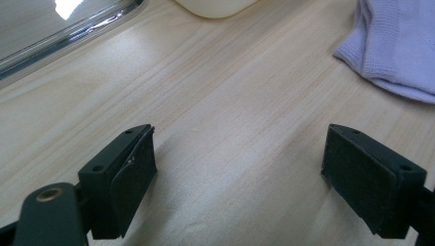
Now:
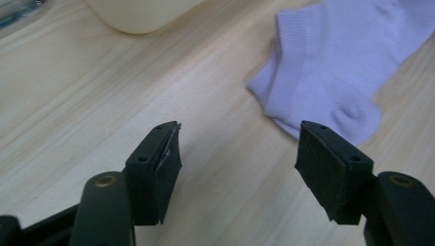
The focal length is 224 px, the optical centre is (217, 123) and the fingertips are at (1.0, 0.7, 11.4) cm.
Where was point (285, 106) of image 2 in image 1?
[387, 65]
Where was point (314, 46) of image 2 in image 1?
[409, 4]
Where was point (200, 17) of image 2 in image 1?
[274, 3]
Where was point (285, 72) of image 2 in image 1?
[380, 32]
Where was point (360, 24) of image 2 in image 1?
out of view
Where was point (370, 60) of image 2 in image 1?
out of view
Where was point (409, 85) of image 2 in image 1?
out of view
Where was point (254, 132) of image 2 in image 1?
[353, 97]
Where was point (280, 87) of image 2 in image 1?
[378, 47]
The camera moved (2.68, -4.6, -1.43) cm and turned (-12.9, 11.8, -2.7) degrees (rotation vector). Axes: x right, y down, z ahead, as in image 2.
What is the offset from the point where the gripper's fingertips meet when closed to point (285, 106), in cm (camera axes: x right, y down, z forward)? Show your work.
Match in image 1: (387, 65)
Lens distortion: small
Corrected for the turn = (387, 65) rotated by (12.9, -11.8, 2.7) degrees = (336, 25)
Shift in y = 25 - 106 = -81 px
Pixels from centre = 25 - 123 = -98 px
Depth = (focal length * move down - pixels from centre * move ahead) / shift = (224 * (-4.6) - (-98) * (-1.43)) / (-81) = (-1030.4 - 140.14) / (-81) = -1170.54 / (-81) = 14.5 cm
Right of the camera = (x - centre x) * depth / focal length = (285 - 217) * 14.5 / 224 = 4.4 cm
Down from the camera = (y - centre y) * depth / focal length = (106 - 123) * 14.5 / 224 = -1.1 cm
Offset = (right, down, depth) - fingertips = (4.4, -1.1, 14.5) - (1.0, 0.7, 11.4) = (3.4, -1.8, 3.1) cm
Is that point where the fingertips would close? no
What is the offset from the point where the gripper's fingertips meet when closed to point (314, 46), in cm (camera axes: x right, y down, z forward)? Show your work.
Match in image 1: (409, 4)
Lens distortion: small
Corrected for the turn = (409, 4) rotated by (12.9, -11.8, 2.7) degrees = (366, -36)
Shift in y = -36 - 46 = -82 px
Pixels from centre = -36 - 123 = -159 px
Depth = (focal length * move down - pixels from centre * move ahead) / shift = (224 * (-4.6) - (-159) * (-1.43)) / (-82) = (-1030.4 - 227.37) / (-82) = -1257.77 / (-82) = 15.3 cm
Right of the camera = (x - centre x) * depth / focal length = (314 - 217) * 15.3 / 224 = 6.6 cm
Down from the camera = (y - centre y) * depth / focal length = (46 - 123) * 15.3 / 224 = -5.3 cm
Offset = (right, down, depth) - fingertips = (6.6, -5.3, 15.3) - (1.0, 0.7, 11.4) = (5.6, -6.0, 3.9) cm
Is that point where the fingertips would close? no
